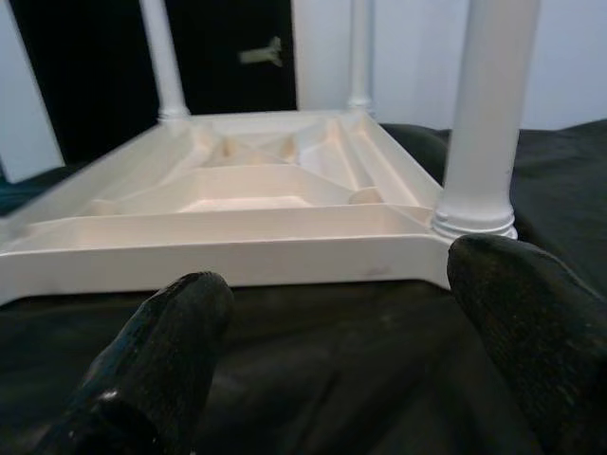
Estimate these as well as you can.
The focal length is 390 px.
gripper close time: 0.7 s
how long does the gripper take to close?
0.7 s

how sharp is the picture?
a bit soft and blurry

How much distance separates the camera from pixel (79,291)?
25 cm

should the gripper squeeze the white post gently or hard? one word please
gently

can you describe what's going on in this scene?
a white plastic-looking frame with upright round posts sits upside down or open side up on a dark, wrinkled surface. two dark gripper fingers reach in from the bottom of the view. behind it there are pale walls and a black panel with a handle on it.

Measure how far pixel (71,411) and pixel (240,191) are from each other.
33 cm

